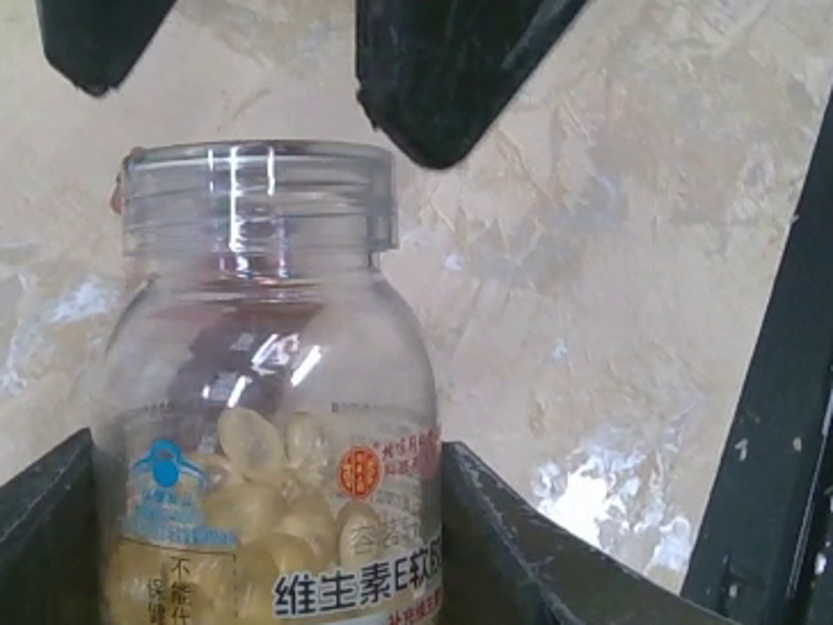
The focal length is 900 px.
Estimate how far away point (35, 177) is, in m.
0.359
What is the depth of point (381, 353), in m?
0.117
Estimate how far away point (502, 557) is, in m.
0.096
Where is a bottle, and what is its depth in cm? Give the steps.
Position in the image: (266, 426)
Opposite edges: (99, 504), (437, 495)
Size in pixels = √((437 − 99)² + (504 − 495)²) = 338 px
Physical size ≈ 4.5 cm
Depth = focal length × physical size ÷ size in pixels = 900 × 4.5 ÷ 338 = 12.0 cm
